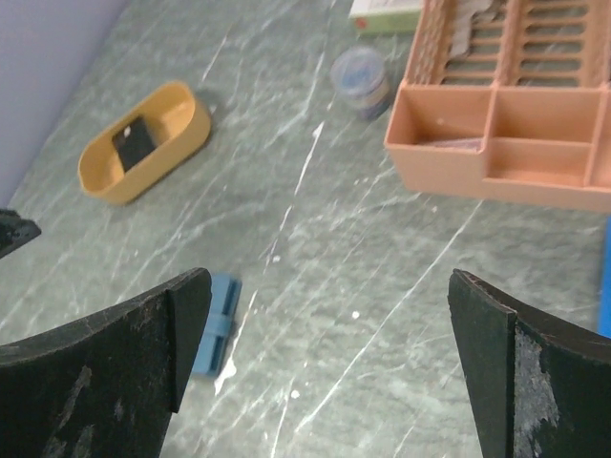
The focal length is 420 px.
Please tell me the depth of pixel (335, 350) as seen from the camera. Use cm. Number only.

39.9

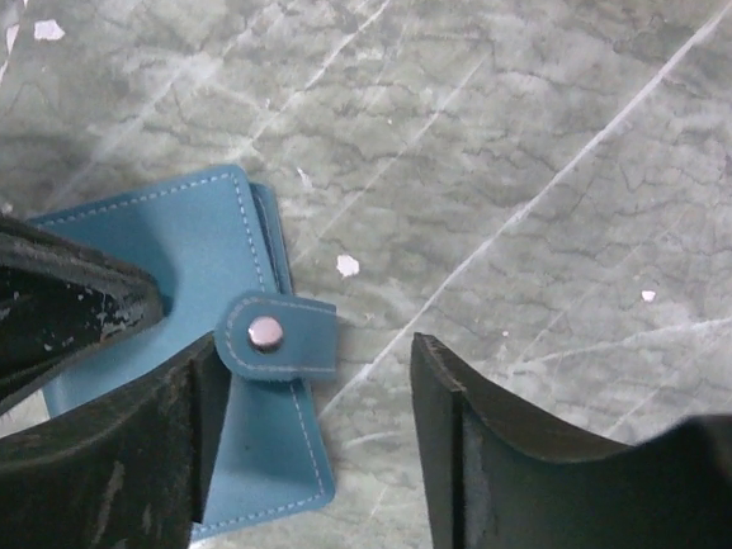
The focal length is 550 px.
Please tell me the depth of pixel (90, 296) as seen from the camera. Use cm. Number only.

13.5

